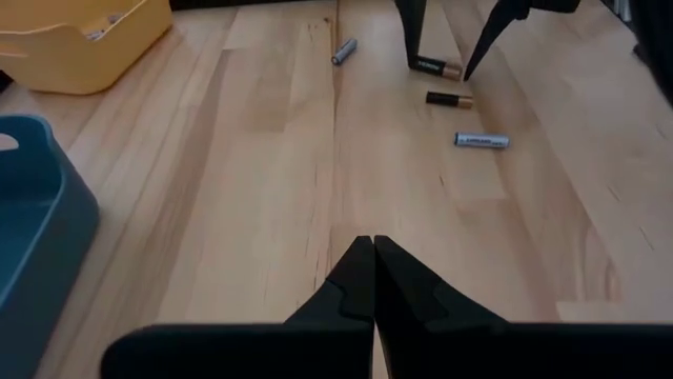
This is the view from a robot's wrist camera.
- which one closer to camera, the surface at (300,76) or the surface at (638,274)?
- The surface at (638,274).
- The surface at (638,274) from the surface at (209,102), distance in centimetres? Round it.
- Around 38 centimetres.
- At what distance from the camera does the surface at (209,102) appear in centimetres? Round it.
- Around 35 centimetres.
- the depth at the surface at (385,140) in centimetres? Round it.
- Around 30 centimetres.
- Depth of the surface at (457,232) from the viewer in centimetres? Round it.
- Around 24 centimetres.
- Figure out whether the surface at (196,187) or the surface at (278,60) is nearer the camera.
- The surface at (196,187).
